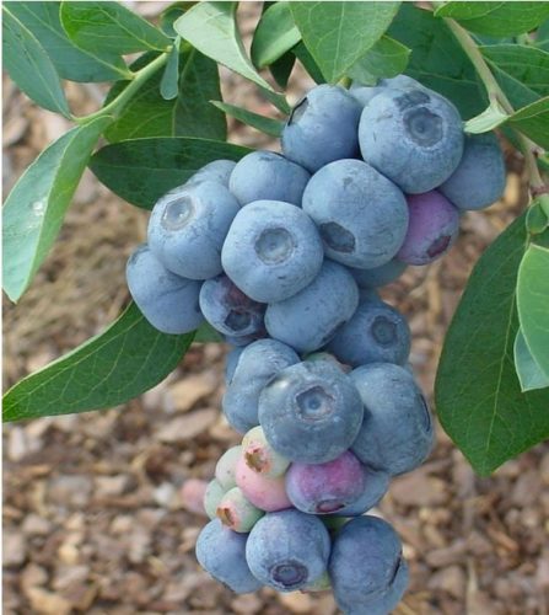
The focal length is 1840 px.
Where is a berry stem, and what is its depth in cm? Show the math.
Pixel: (499, 101)
Edges: (447, 17), (544, 191)
Size in pixels = √((544 − 447)² + (191 − 17)²) = 199 px
Physical size ≈ 3.2 cm
Depth = focal length × physical size ÷ size in pixels = 1840 × 3.2 ÷ 199 = 29.6 cm
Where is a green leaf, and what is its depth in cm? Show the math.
Pixel: (156, 165)
Edges: (97, 176), (251, 150)
Size in pixels = √((251 − 97)² + (176 − 150)²) = 156 px
Physical size ≈ 2.6 cm
Depth = focal length × physical size ÷ size in pixels = 1840 × 2.6 ÷ 156 = 30.7 cm
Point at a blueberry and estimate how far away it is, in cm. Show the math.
Pixel: (356, 213)
Edges: (323, 167), (389, 260)
Size in pixels = √((389 − 323)² + (260 − 167)²) = 114 px
Physical size ≈ 1.7 cm
Depth = focal length × physical size ÷ size in pixels = 1840 × 1.7 ÷ 114 = 27.4 cm
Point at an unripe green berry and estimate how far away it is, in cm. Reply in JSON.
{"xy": [263, 454], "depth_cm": 26.8}
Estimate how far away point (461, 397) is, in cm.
32.0
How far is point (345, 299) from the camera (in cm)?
27.2
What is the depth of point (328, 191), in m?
0.27
